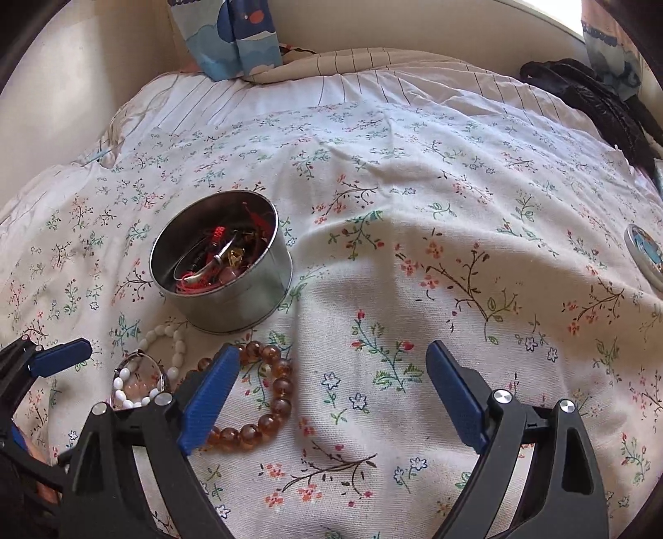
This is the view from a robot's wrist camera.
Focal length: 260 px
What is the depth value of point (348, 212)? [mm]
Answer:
It's about 190 mm away.
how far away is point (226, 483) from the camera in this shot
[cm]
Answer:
Point (226, 483) sits about 9.2 cm away.
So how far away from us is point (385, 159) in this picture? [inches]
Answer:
Roughly 8.4 in from the viewpoint.
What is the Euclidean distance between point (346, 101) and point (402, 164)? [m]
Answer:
~0.347 m
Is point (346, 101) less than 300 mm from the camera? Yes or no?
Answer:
No.
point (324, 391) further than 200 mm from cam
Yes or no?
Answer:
No.
